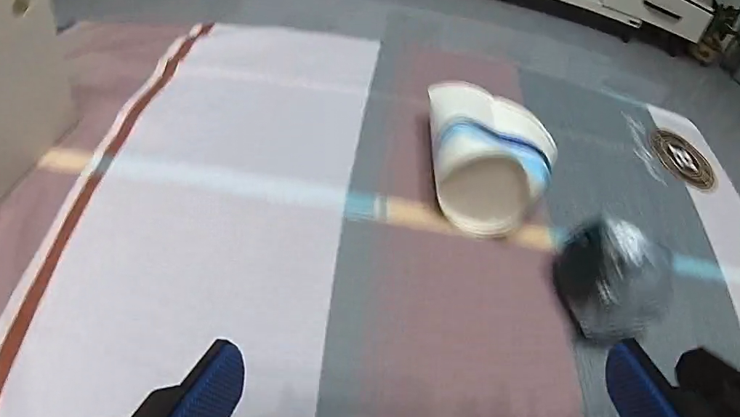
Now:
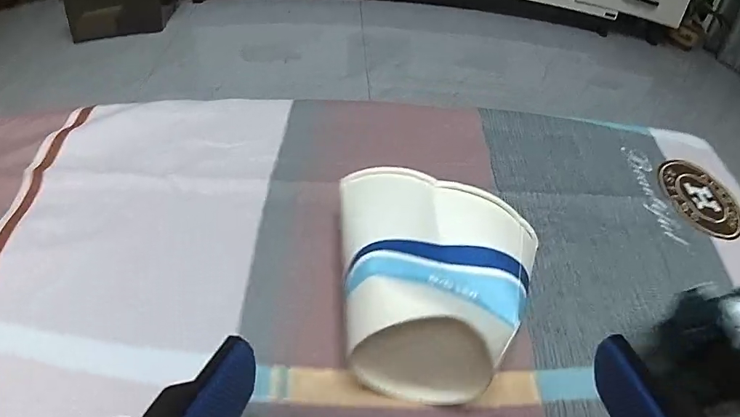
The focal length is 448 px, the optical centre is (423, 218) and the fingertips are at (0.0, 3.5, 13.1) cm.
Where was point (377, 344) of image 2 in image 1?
[457, 179]
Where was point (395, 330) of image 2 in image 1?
[471, 165]
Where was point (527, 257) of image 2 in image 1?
[550, 156]
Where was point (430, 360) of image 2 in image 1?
[491, 193]
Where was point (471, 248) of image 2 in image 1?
[515, 138]
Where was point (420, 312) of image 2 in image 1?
[488, 153]
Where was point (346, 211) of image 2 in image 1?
[432, 105]
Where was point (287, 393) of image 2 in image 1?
[386, 214]
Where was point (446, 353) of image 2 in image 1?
[503, 184]
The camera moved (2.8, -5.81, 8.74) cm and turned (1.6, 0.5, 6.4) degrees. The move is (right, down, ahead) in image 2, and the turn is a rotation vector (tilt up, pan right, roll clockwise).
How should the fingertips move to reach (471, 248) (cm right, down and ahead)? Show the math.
In image 1: (515, 138)
Lens distortion: small
With the camera's turn undone = (515, 138) rotated by (-1.6, -0.5, -6.4) degrees = (502, 141)
Shift in y = 141 - 248 = -107 px
Pixels from centre = 141 - 218 = -77 px
Depth = (focal length * move down - pixels from centre * move ahead) / shift = (448 * (-5.81) - (-77) * 8.74) / (-107) = (-2602.88 - (-672.98)) / (-107) = -1929.9 / (-107) = 18.0 cm
Right of the camera = (x - centre x) * depth / focal length = (471 - 423) * 18.0 / 448 = 1.9 cm
Down from the camera = (y - centre y) * depth / focal length = (248 - 218) * 18.0 / 448 = 1.2 cm
From the fingertips = (right, down, depth) - fingertips = (1.9, 1.2, 18.0) - (0.0, 3.5, 13.1) = (1.9, -2.3, 4.9) cm
Between the fingers? no
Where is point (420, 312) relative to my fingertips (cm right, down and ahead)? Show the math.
In image 1: (488, 153)
Lens distortion: small
With the camera's turn undone = (488, 153) rotated by (-1.6, -0.5, -6.4) degrees = (477, 159)
Shift in y = 159 - 312 = -153 px
Pixels from centre = 159 - 218 = -59 px
Depth = (focal length * move down - pixels from centre * move ahead) / shift = (448 * (-5.81) - (-59) * 8.74) / (-153) = (-2602.88 - (-515.66)) / (-153) = -2087.22 / (-153) = 13.6 cm
Right of the camera = (x - centre x) * depth / focal length = (420 - 423) * 13.6 / 448 = -0.1 cm
Down from the camera = (y - centre y) * depth / focal length = (312 - 218) * 13.6 / 448 = 2.9 cm
From the fingertips = (right, down, depth) - fingertips = (-0.1, 2.9, 13.6) - (0.0, 3.5, 13.1) = (-0.1, -0.6, 0.5) cm
Between the fingers? maybe
